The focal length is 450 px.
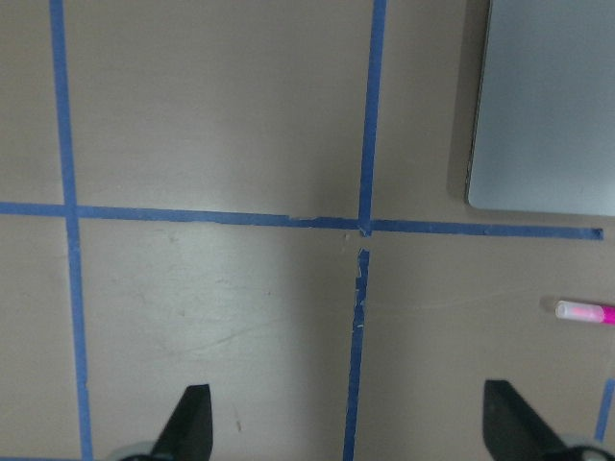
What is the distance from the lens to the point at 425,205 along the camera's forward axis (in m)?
0.375

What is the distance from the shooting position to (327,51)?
0.346m

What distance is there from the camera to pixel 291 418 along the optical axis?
412 millimetres

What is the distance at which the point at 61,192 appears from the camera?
362mm

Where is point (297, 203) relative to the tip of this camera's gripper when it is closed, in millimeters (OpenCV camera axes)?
(-23, -82, 210)

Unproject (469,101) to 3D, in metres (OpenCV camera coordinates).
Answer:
(0.128, -0.105, 0.358)

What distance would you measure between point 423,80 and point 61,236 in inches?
12.68

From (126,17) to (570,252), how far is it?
0.410 meters

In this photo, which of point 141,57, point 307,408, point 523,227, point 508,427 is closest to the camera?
point 508,427

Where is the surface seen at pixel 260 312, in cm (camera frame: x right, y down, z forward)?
(-4.3, 7.0, 39.0)

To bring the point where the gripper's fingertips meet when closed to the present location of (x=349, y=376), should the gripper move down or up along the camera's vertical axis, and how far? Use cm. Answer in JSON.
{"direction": "down", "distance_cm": 7.4}

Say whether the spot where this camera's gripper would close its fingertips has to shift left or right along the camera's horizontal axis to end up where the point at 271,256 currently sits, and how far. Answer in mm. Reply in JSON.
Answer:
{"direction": "left", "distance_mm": 45}

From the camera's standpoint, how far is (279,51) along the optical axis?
0.345m

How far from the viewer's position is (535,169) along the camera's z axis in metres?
0.364

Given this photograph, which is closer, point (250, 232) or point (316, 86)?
point (316, 86)

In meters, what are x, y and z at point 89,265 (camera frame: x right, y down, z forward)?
(-0.186, 0.028, 0.376)

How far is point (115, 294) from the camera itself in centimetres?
38.2

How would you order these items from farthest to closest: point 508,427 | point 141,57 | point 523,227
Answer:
1. point 523,227
2. point 141,57
3. point 508,427

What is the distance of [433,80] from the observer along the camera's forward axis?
354 millimetres

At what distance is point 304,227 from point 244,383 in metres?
0.154

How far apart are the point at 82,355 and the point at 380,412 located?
0.273 m

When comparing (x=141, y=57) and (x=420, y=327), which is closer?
(x=141, y=57)

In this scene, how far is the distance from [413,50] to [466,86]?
52mm

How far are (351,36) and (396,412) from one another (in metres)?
0.331

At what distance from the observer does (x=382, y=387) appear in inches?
16.09

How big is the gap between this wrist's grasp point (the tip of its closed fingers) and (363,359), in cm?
25.1

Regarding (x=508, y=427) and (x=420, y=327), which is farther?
(x=420, y=327)
